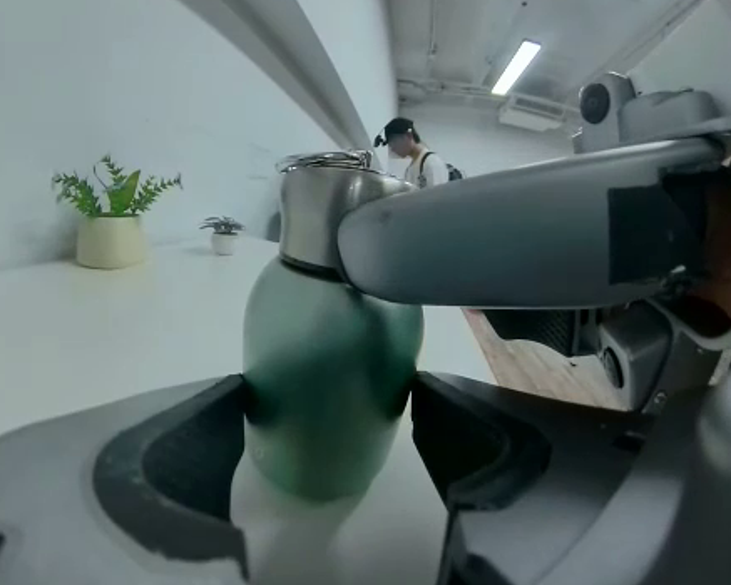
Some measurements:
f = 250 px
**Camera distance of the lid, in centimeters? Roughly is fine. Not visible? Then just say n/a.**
6

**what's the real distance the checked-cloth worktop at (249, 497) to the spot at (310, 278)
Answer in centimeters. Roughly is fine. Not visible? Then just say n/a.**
n/a

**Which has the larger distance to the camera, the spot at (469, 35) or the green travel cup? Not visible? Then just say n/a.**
spot at (469, 35)

